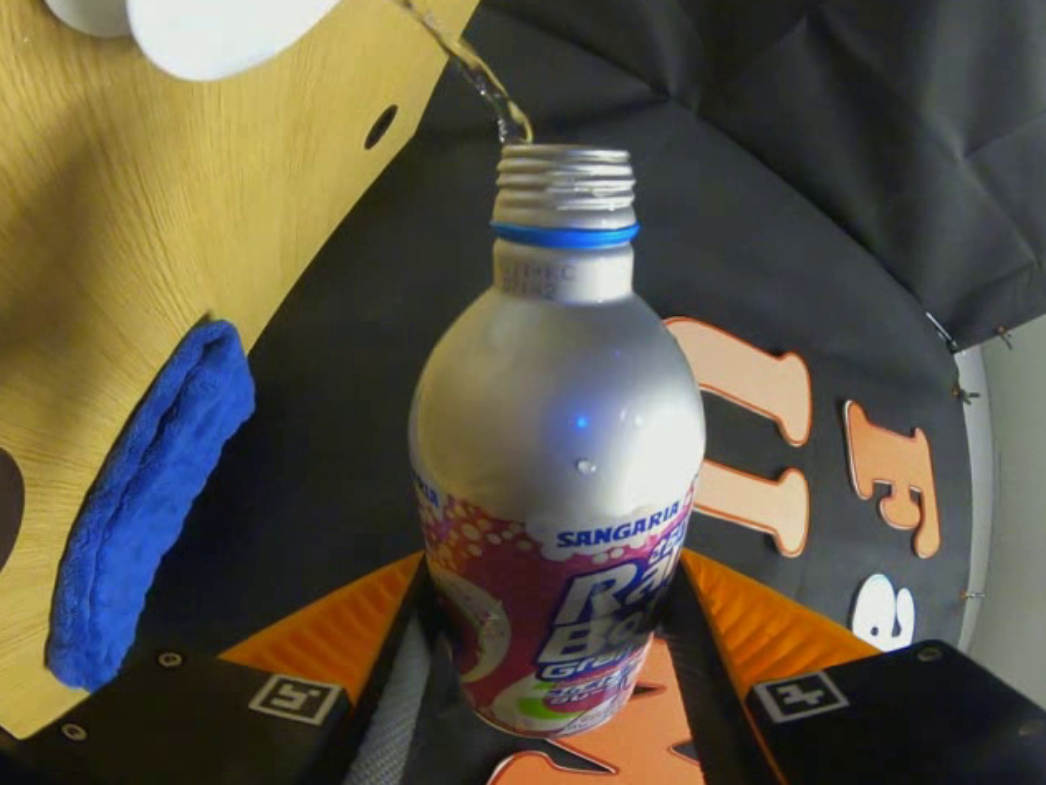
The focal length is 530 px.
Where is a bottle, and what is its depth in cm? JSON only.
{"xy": [558, 396], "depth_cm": 7.9}
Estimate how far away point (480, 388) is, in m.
0.082
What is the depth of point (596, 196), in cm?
8.2
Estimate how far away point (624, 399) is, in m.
0.080
